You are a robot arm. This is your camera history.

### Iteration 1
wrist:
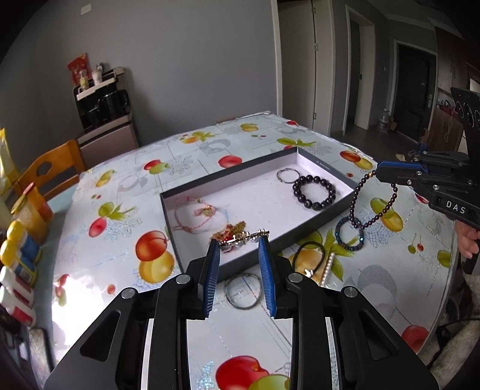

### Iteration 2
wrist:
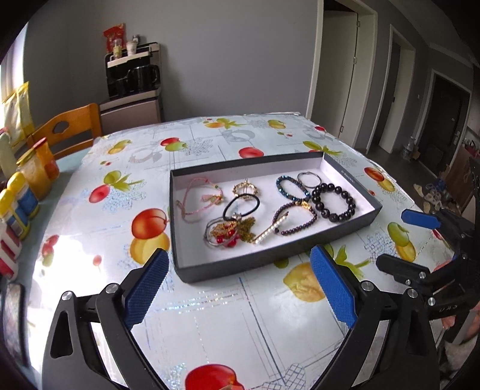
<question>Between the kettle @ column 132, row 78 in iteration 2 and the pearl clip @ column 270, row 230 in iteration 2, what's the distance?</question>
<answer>1223 millimeters</answer>
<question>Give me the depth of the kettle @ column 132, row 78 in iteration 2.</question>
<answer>830 millimeters</answer>
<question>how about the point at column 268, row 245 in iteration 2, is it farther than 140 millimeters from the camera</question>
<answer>Yes</answer>
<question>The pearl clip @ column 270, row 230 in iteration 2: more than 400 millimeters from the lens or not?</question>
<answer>No</answer>
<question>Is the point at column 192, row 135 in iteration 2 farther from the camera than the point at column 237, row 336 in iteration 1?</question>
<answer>Yes</answer>
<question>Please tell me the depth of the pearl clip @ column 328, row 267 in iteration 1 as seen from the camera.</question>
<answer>204 millimeters</answer>
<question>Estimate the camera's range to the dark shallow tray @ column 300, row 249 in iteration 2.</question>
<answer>202 millimeters</answer>
